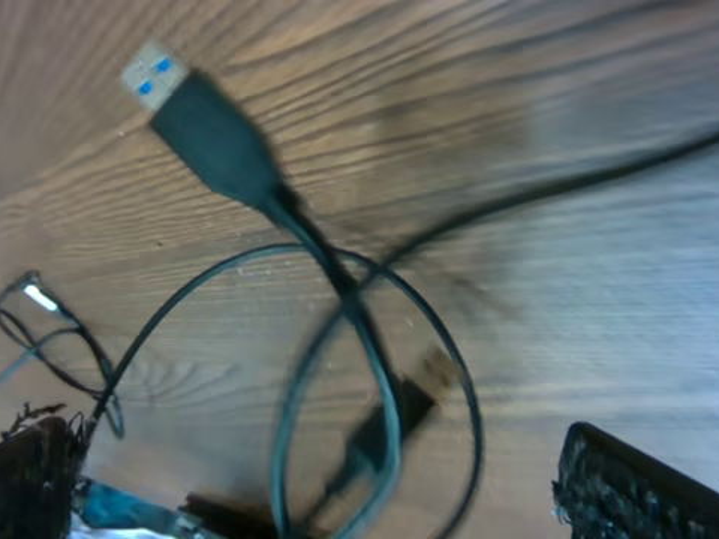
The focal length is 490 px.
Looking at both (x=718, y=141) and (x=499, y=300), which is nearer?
(x=718, y=141)

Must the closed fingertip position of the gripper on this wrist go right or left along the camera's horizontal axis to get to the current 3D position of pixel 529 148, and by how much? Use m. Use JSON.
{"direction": "right", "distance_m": 0.061}

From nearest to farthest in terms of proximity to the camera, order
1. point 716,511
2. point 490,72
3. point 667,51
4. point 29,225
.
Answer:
point 716,511 → point 667,51 → point 490,72 → point 29,225

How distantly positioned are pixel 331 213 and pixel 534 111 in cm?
9.2

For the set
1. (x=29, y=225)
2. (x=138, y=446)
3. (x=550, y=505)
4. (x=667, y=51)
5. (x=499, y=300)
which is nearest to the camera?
(x=667, y=51)

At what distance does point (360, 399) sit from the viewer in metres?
0.278

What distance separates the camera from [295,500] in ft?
1.306

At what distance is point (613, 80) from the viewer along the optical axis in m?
0.139

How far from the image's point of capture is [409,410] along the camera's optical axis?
10.17 inches

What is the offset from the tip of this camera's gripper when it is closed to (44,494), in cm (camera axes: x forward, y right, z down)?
(-1.6, -4.7, 0.4)

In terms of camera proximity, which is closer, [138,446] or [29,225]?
[29,225]

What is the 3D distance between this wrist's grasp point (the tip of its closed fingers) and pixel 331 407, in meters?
0.209

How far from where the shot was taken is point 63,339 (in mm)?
454

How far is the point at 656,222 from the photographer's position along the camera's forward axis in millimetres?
155

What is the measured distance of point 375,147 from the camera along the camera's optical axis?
0.606 ft

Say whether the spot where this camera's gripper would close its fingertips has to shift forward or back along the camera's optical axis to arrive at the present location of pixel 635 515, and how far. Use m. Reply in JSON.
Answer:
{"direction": "back", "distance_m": 0.017}

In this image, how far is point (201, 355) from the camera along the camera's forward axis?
0.337 m

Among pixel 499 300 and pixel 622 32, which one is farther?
pixel 499 300

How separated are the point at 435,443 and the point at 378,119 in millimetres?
179

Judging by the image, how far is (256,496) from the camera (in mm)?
438

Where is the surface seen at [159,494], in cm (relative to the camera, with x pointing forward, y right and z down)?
(59.0, -25.0, 28.2)

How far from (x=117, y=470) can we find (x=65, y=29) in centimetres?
58.1

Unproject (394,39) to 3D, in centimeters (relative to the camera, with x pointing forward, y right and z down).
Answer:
(15.9, 1.1, -7.5)

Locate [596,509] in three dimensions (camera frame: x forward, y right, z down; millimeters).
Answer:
(87, 41, 42)

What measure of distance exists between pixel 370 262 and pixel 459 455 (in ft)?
0.404

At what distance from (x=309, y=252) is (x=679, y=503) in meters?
0.179

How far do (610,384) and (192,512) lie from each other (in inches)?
20.98
